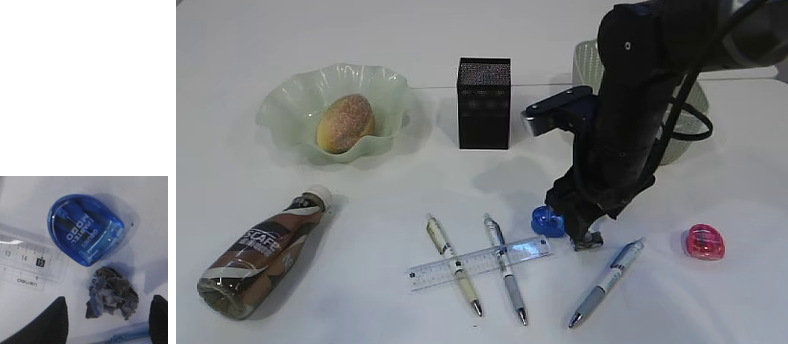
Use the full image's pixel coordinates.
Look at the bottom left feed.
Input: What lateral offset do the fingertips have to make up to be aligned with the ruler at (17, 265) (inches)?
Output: Left: 2.3 in.
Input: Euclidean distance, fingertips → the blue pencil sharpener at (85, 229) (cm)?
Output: Roughly 4.6 cm.
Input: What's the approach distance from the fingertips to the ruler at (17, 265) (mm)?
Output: Roughly 15 mm.
